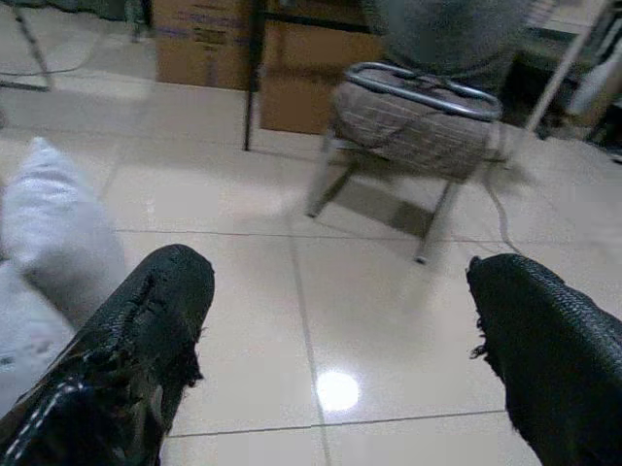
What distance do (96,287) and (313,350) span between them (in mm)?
448

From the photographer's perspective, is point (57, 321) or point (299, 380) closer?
point (57, 321)

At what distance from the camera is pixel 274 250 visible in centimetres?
107.3

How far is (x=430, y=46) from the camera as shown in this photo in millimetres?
964

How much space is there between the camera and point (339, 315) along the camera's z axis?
0.936 meters

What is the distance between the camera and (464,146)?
882 millimetres

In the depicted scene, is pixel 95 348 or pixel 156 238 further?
pixel 156 238

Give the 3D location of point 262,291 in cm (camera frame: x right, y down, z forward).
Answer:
(-11.1, 14.7, 95.7)

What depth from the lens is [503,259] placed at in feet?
0.295

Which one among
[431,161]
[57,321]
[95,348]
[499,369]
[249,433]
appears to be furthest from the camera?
[431,161]

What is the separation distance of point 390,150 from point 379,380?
523 mm

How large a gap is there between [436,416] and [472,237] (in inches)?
25.66

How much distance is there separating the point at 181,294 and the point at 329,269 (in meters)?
0.977

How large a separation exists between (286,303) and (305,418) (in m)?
0.272

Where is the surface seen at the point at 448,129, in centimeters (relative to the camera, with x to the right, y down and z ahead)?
(31.4, -22.7, 88.9)

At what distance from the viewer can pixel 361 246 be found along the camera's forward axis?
1148 millimetres

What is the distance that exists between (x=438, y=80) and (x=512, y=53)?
0.630 ft

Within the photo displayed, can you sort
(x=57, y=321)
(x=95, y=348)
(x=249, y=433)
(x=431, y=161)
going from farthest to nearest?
(x=431, y=161), (x=249, y=433), (x=57, y=321), (x=95, y=348)

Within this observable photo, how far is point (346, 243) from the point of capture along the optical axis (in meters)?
1.146

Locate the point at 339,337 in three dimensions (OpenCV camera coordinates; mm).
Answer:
(69, 239, 889)

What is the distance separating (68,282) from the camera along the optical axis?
54.5cm

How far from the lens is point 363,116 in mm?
941

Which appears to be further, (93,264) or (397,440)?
(397,440)
